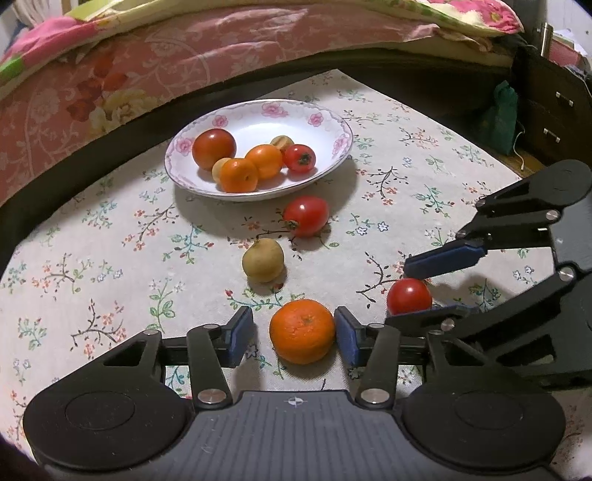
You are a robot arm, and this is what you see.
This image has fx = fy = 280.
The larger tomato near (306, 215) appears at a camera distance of nineteen centimetres.
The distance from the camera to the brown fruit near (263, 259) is seventeen centimetres.
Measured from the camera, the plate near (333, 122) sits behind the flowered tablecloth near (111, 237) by five centimetres.
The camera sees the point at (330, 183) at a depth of twenty-five centimetres.
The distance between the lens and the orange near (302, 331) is thirteen centimetres.
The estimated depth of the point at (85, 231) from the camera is twenty-three centimetres.
